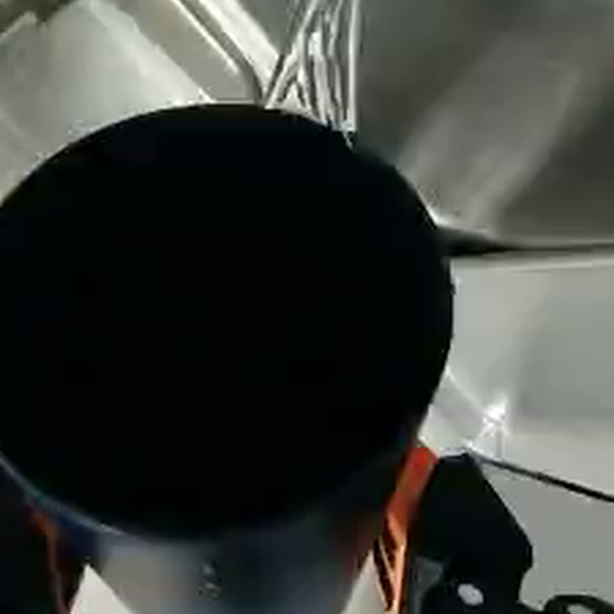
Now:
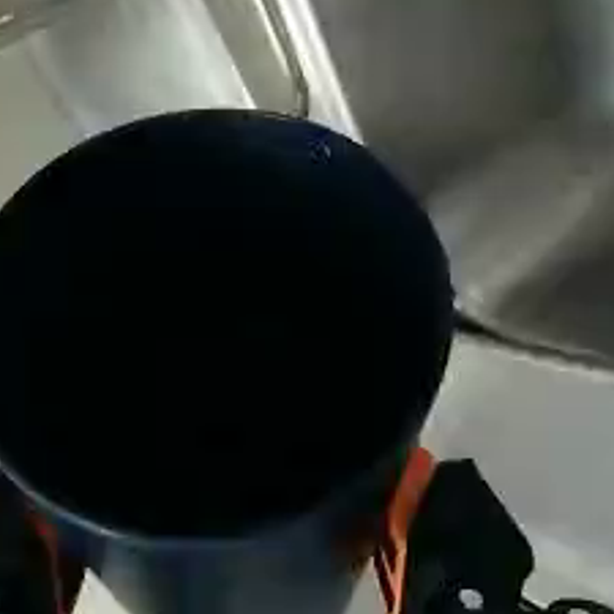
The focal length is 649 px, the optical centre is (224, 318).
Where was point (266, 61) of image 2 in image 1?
[205, 54]
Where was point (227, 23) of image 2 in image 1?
[159, 31]
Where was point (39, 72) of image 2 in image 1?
[6, 132]
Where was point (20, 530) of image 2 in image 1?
on the gripper
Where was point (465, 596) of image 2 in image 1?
on the gripper
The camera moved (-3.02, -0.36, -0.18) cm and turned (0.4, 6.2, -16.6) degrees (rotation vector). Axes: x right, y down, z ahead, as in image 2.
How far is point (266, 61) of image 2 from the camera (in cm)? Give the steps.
Match in image 1: (205, 54)
Lens distortion: small
Without the rotation = (205, 54) rotated by (-0.4, -6.2, 16.6) degrees = (211, 54)
Disparity in x = 211 - 266 = -55 px
Pixels from centre = 211 - 224 = -13 px
Depth = (focal length * move right - pixels from centre * move ahead) / disparity = (649 * (-3.02) - (-13) * (-0.18)) / (-55) = (-1959.98 - 2.34) / (-55) = -1962.32 / (-55) = 35.7 cm
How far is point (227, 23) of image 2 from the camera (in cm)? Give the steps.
Match in image 1: (159, 31)
Lens distortion: small
Without the rotation = (159, 31) rotated by (-0.4, -6.2, 16.6) degrees = (174, 17)
Disparity in x = 174 - 227 = -53 px
Pixels from centre = 174 - 224 = -50 px
Depth = (focal length * move right - pixels from centre * move ahead) / disparity = (649 * (-3.02) - (-50) * (-0.18)) / (-53) = (-1959.98 - 9) / (-53) = -1968.98 / (-53) = 37.2 cm
